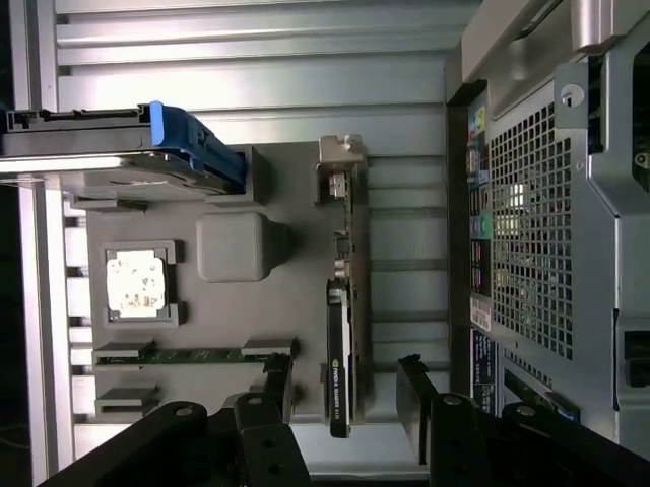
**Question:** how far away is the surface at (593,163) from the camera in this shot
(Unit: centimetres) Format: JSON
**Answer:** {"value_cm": 15.0}

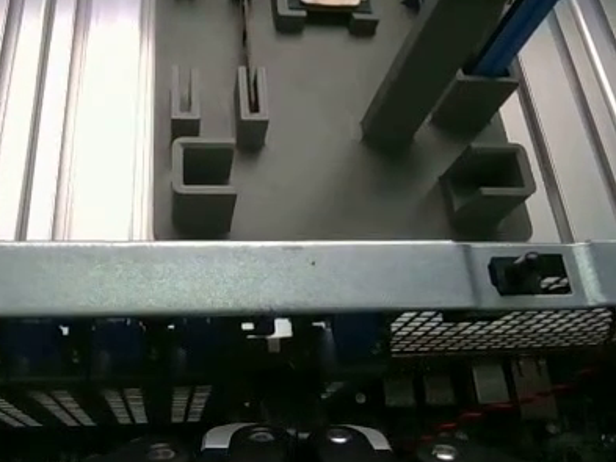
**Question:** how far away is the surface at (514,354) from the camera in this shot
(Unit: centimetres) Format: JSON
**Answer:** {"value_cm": 27.3}

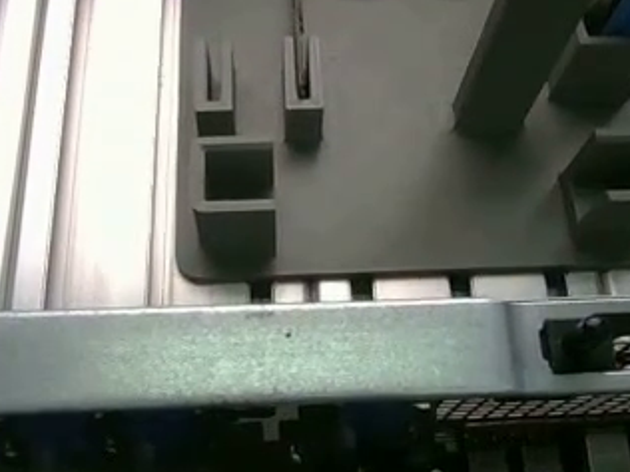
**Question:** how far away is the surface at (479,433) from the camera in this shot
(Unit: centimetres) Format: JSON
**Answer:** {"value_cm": 25.0}

